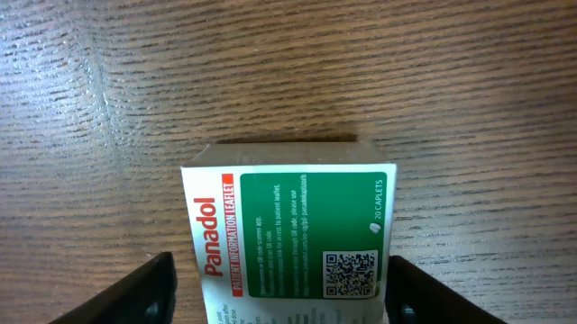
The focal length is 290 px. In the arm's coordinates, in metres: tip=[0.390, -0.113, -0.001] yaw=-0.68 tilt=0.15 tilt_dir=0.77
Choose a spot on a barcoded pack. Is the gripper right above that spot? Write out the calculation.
Barcoded pack: pixel (289, 201)
Going straight down, the gripper lands at: (285, 268)
Offset right in the picture ≈ 0.001 m
Offset up in the picture ≈ 0.032 m
Picture right, in the arm's axes = (cos(yaw), sin(yaw)) = (cos(-0.68), sin(-0.68)) = (0.778, -0.629)
Picture up, in the arm's axes = (-sin(yaw), cos(yaw)) = (0.629, 0.778)
Move = offset right × picture right + offset up × picture up = 0.001 × (0.778, -0.629) + 0.032 × (0.629, 0.778) = (0.021, 0.024) m
Goal = tip + move = (0.390, -0.113) + (0.021, 0.024) = (0.411, -0.089) m
Length of the move = √(0.021² + 0.024²) = 0.032 m
Lined up (within 0.02 m)? 0.032 ≥ 0.02, so no
